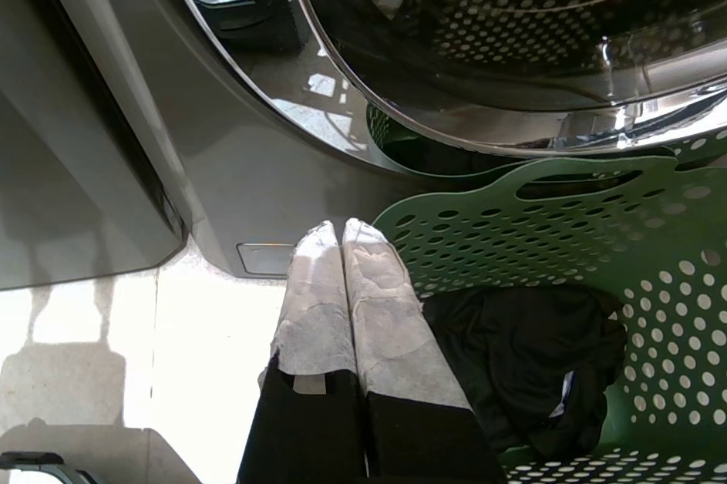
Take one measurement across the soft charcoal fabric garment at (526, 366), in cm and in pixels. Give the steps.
Physical span ≈ 18.8 cm
Endpoints: (524, 288), (528, 443)
Span in the image = √((528 − 524)² + (443 − 288)²) = 155 px
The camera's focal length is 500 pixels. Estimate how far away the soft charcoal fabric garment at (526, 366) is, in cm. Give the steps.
Depth = focal length × physical span / span in the image = 500 × 18.8 / 155 = 60.6 cm
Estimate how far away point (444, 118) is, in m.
0.34
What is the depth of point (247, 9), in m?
0.26
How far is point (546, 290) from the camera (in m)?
0.62
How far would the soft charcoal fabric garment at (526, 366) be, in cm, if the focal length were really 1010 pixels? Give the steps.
Depth = focal length × physical span / span in the image = 1010 × 18.8 / 155 = 122.5 cm
